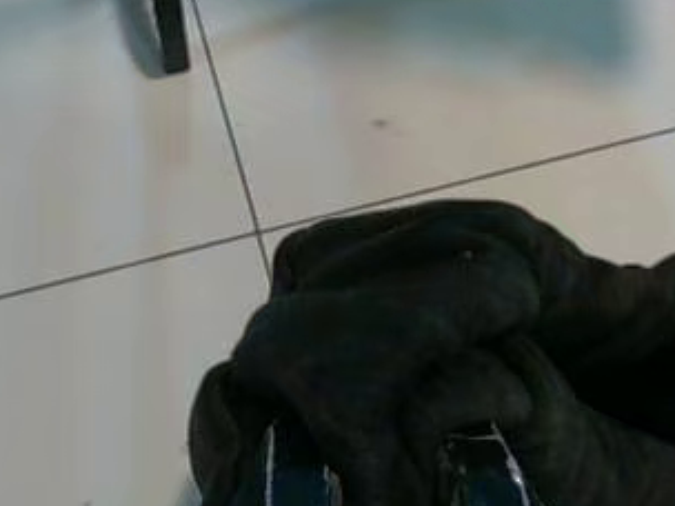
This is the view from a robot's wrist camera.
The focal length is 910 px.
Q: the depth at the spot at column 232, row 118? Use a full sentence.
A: The estimated depth of the spot at column 232, row 118 from the camera is 33.7 in.
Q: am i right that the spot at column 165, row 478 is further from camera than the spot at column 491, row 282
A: yes
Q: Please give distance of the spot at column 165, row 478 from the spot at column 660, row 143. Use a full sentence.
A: The distance separating the spot at column 165, row 478 and the spot at column 660, row 143 is roughly 22.1 in.
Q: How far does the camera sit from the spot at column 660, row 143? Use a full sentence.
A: The spot at column 660, row 143 appears at a camera distance of 34.7 in.
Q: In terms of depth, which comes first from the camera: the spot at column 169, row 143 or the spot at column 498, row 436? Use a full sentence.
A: Of the spot at column 169, row 143 and the spot at column 498, row 436, nearest the camera position is the spot at column 498, row 436.
